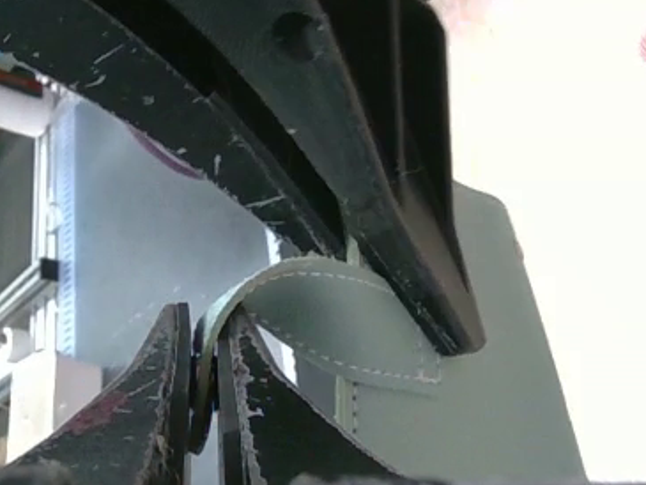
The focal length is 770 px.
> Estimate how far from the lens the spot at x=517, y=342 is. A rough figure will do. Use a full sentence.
Along the camera's viewing axis, the spot at x=517, y=342 is 19 centimetres out.
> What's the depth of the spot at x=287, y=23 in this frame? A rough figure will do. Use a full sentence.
In this image, the depth of the spot at x=287, y=23 is roughly 13 centimetres.
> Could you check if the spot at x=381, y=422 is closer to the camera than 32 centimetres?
Yep
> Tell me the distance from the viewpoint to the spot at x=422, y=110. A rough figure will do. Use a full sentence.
In this image, the depth of the spot at x=422, y=110 is roughly 18 centimetres.
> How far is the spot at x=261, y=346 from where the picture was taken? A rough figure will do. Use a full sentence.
The camera is separated from the spot at x=261, y=346 by 12 centimetres.
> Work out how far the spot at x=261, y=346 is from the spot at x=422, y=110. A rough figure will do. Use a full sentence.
A straight line from the spot at x=261, y=346 to the spot at x=422, y=110 would be 8 centimetres long.
